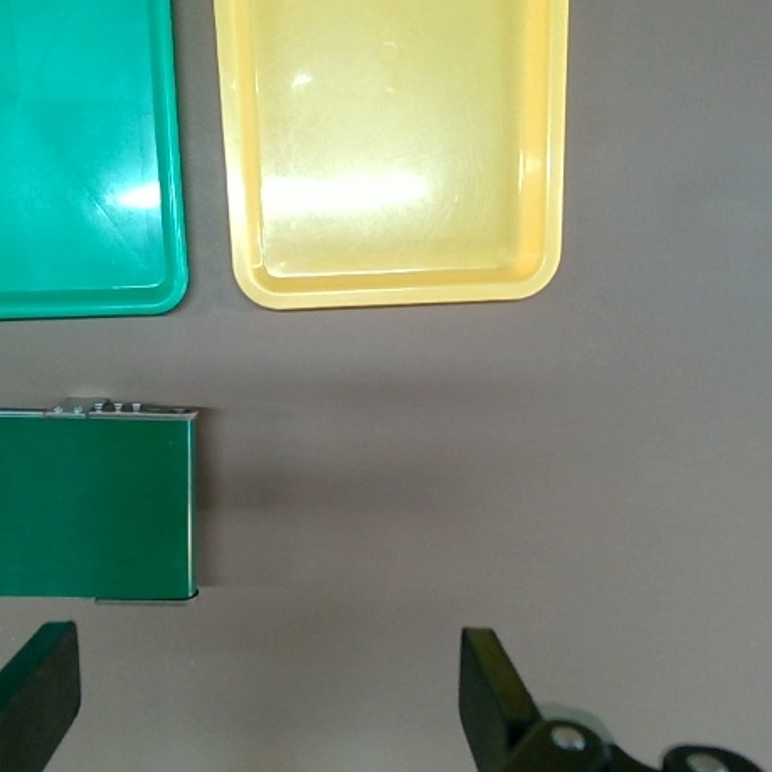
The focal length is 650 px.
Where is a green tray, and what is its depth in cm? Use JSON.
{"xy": [14, 142], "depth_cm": 51.7}
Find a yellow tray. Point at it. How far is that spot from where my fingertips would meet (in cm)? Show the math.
Where the fingertips would meet: pixel (276, 643), depth ≈ 16.4 cm
Yellow tray: pixel (394, 126), depth ≈ 52.4 cm
Forward = object depth - fingertip depth = 52.4 - 16.4 = 36.0 cm
Right of the fingertips ≈ 7.2 cm
Down from the fingertips ≈ -28.6 cm
Total distance = √(forward² + right² + down²) = √(36.0² + 7.2² + (-28.6)²) = 46.5 cm
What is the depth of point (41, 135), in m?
0.517
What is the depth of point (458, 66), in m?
0.516
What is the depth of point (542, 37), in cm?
50.2
